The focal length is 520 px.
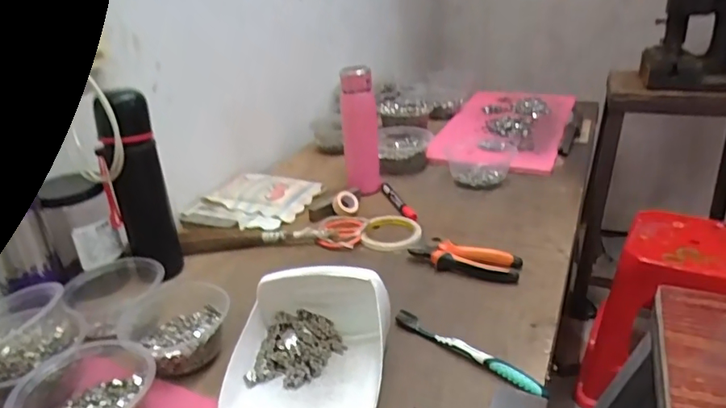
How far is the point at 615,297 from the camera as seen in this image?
1281 millimetres

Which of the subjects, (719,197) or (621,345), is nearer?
(621,345)

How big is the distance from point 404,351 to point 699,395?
1.004ft

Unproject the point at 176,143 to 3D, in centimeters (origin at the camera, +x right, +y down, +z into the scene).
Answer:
(-33.7, -10.9, 94.2)

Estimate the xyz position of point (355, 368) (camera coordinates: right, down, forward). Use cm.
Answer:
(-0.8, 16.8, 53.5)

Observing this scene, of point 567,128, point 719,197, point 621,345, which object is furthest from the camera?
point 719,197

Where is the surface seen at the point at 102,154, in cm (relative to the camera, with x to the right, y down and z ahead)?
(-32.0, -6.1, 64.0)

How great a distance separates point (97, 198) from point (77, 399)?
29.9cm

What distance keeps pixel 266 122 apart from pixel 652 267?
94.0 cm

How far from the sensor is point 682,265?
3.783 feet

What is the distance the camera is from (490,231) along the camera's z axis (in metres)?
0.781

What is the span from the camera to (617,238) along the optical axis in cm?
192.0

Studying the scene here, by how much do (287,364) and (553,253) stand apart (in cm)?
40.8

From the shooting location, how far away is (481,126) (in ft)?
3.963

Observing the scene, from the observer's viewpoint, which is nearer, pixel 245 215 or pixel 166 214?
pixel 166 214

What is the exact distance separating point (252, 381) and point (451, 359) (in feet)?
0.681

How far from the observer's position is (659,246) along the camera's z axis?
1.240 meters

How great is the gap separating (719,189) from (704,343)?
1151mm

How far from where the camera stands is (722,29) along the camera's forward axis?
143.4 cm

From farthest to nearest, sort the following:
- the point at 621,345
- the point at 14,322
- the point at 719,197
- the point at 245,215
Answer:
the point at 719,197 → the point at 621,345 → the point at 245,215 → the point at 14,322

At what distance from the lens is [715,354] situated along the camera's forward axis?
0.594 metres

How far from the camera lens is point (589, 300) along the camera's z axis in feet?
5.476
